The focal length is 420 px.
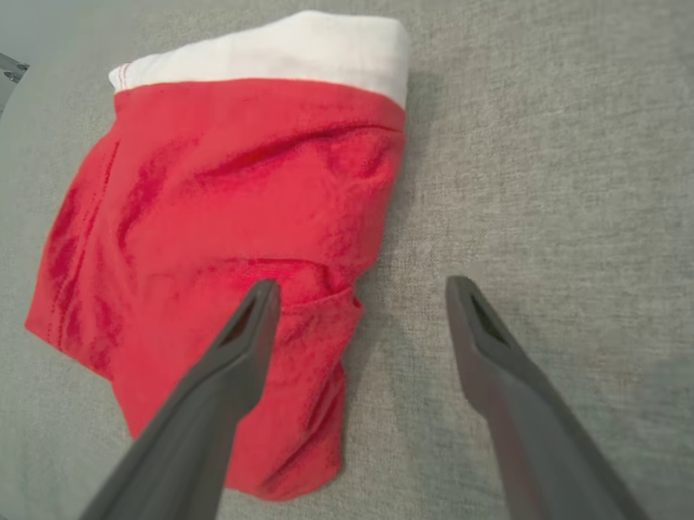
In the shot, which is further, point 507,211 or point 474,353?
point 507,211

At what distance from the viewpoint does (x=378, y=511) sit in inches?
5.31

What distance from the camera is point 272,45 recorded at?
0.14m

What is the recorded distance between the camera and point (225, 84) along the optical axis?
145 mm

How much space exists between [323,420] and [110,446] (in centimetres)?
14.6

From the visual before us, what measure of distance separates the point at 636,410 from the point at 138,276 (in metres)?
0.17

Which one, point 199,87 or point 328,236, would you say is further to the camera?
point 199,87

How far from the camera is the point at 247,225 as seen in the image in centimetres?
13.7

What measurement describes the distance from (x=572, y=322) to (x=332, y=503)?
0.10 meters

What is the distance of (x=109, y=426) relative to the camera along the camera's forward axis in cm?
22.2

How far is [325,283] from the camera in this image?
129 mm

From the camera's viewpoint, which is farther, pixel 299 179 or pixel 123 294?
pixel 123 294

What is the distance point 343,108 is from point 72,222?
14.9 centimetres

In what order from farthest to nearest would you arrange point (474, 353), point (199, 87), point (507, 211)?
1. point (199, 87)
2. point (507, 211)
3. point (474, 353)

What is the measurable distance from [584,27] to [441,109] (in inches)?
1.93

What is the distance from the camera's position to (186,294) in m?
0.15

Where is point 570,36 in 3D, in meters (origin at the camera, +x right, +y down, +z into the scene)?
(0.071, -0.071, 0.128)

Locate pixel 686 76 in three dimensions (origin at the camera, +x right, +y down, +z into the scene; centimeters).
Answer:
(9.3, -5.0, 11.0)

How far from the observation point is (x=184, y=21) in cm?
25.6

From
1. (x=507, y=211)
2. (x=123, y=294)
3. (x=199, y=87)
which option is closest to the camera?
(x=507, y=211)

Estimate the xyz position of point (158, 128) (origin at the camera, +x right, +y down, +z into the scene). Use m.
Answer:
(-0.075, -0.052, 0.163)

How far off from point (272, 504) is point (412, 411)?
0.231ft

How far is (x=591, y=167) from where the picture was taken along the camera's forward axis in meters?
0.12
